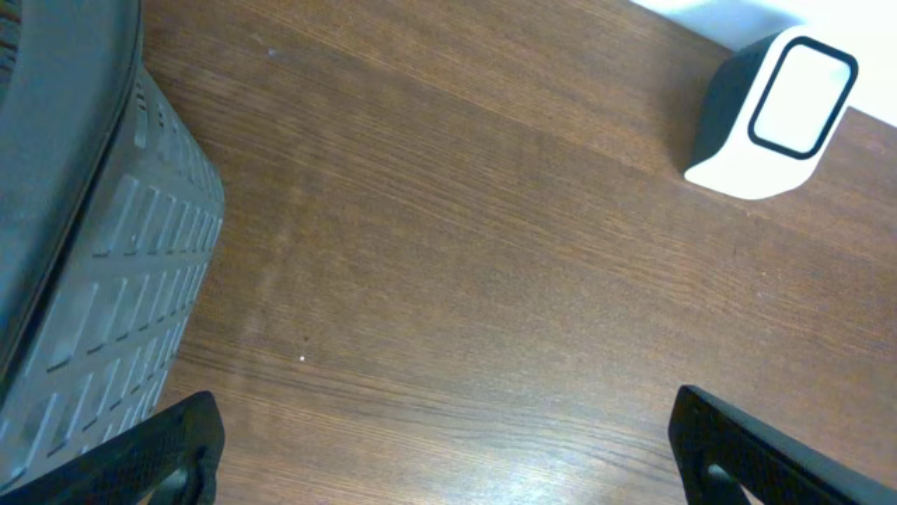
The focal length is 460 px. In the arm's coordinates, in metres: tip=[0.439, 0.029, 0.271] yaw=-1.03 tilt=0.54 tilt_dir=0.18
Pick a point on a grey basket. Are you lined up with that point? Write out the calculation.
Grey basket: at (98, 358)
Going straight down, the gripper lands at: (376, 310)
Error right in the picture: about -0.112 m
Error up in the picture: about -0.003 m
Picture right, in the arm's axes = (cos(yaw), sin(yaw)) = (cos(-1.03), sin(-1.03)) = (0.515, -0.857)
Picture up, in the arm's axes = (-sin(yaw), cos(yaw)) = (0.857, 0.515)
Move = error right * picture right + error up * picture up = -0.112 * (0.515, -0.857) + (-0.003) * (0.857, 0.515) = (-0.060, 0.094) m
Goal = tip + move = (0.439, 0.029) + (-0.060, 0.094) = (0.379, 0.123) m
Length of the move = sqrt((-0.060)^2 + 0.094^2) = 0.112 m
Lined up (within 0.02 m)? 0.112 >= 0.02, so no
